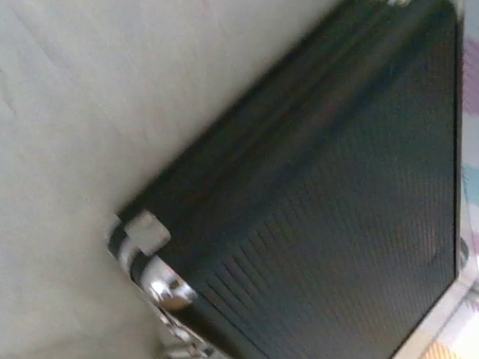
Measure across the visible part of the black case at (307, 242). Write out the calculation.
Real size: about 21.6 cm
Edges: (191, 354), (460, 98)
Size in the image = sqrt((460 - 191)^2 + (354 - 98)^2) = 371 px
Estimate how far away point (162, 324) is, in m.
0.260
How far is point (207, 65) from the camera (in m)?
0.197
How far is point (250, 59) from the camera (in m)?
0.212
